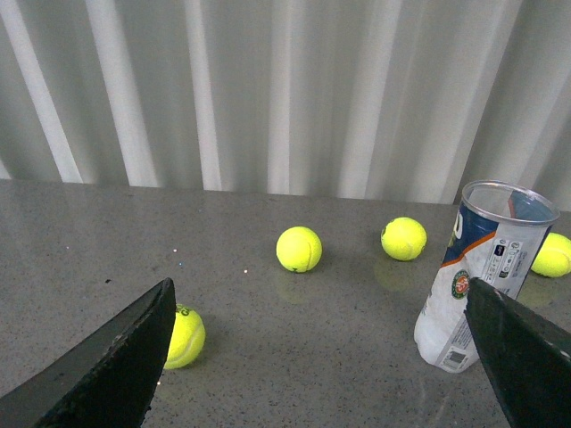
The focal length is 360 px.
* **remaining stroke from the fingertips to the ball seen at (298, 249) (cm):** 33.8
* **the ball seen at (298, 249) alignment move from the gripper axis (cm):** right by 1.1, down by 21.9
